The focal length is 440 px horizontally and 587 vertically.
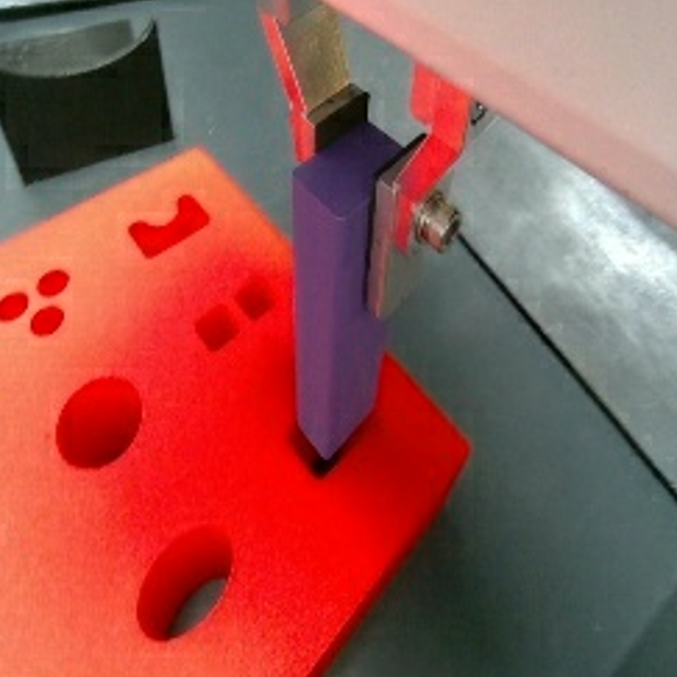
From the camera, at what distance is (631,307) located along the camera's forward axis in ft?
0.911

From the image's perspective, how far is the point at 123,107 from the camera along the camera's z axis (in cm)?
34.4

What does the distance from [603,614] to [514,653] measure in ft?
0.173

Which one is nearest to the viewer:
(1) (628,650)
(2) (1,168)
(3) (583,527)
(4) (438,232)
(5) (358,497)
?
(4) (438,232)

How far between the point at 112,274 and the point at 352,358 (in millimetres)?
146

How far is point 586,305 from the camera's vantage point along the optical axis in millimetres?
292

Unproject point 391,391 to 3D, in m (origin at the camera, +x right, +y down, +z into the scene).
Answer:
(0.026, 0.019, 0.212)

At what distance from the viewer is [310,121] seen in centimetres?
12.5

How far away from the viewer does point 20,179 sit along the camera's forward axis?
33.4cm

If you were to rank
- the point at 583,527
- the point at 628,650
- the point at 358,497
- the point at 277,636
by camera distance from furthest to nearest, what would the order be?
the point at 583,527, the point at 628,650, the point at 358,497, the point at 277,636

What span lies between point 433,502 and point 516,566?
7.5 centimetres

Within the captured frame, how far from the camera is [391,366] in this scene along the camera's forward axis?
0.718 feet

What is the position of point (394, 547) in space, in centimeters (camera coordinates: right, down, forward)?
(2.3, 6.4, 17.6)

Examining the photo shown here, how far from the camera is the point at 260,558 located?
167 mm

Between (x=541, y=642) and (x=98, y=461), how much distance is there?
0.228 m

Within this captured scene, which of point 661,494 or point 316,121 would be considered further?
point 661,494

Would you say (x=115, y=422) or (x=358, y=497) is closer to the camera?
(x=358, y=497)

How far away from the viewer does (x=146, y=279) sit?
23.0 centimetres

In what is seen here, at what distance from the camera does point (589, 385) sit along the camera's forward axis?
283mm

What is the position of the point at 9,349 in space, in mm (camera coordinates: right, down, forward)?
(-154, 4, 200)

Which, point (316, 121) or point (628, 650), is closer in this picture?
point (316, 121)

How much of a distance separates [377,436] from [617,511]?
0.508ft
